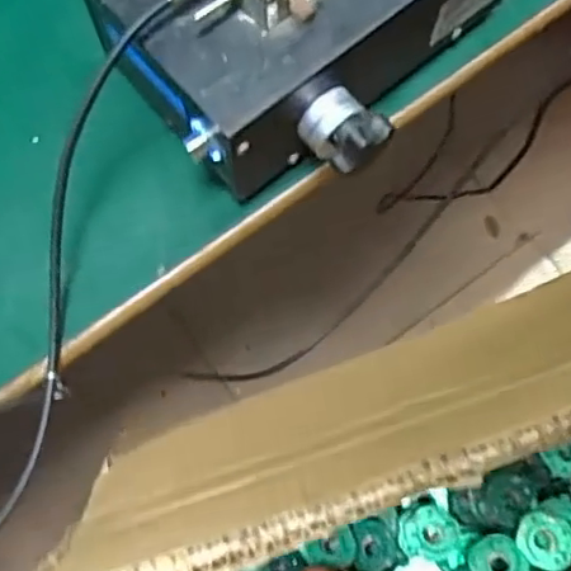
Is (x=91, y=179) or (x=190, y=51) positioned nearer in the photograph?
(x=190, y=51)

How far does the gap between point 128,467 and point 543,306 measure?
30.5 cm

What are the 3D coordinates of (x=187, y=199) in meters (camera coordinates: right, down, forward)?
(-0.051, -0.044, 0.382)

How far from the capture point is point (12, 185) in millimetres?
391

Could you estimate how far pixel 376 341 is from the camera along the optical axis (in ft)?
3.79

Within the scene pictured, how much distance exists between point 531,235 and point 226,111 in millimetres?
984

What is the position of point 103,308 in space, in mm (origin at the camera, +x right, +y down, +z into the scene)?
(-91, 12, 367)

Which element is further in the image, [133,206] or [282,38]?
[133,206]

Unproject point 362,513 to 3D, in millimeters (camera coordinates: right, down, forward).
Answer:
(30, 90, 303)

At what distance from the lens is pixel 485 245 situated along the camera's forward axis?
3.981ft

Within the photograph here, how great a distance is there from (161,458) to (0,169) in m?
0.21

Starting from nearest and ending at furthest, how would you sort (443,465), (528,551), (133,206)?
(443,465) < (133,206) < (528,551)

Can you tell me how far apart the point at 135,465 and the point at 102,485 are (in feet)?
0.08

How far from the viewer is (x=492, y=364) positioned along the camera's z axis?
447mm

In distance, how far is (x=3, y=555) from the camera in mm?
1106

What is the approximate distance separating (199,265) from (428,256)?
0.88 meters

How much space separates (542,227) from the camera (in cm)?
121.5

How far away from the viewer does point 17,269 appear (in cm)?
37.9

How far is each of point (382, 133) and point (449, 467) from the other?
0.469ft

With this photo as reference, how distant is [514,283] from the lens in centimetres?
116.2

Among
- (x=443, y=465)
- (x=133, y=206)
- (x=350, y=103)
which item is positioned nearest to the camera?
(x=443, y=465)

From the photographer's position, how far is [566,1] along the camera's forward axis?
0.42 meters

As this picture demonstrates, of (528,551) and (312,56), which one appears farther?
(528,551)
